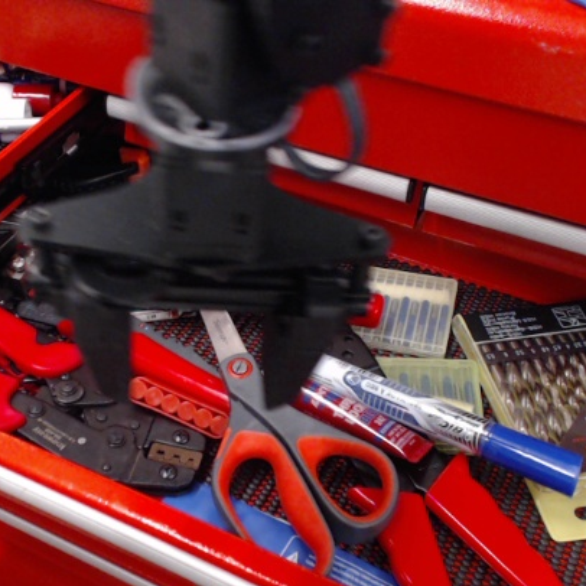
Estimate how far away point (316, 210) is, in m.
0.247
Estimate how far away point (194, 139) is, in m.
0.191
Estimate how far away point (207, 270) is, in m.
0.231
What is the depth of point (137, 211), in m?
0.240
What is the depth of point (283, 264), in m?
0.235
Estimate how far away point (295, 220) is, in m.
0.244
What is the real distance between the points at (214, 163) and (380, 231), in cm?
6.0
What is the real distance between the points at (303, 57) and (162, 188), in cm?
4.9
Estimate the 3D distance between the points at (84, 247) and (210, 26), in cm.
7.7
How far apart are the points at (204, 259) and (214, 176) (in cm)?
2.8
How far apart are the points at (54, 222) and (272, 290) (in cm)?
6.3
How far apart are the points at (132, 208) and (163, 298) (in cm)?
2.8
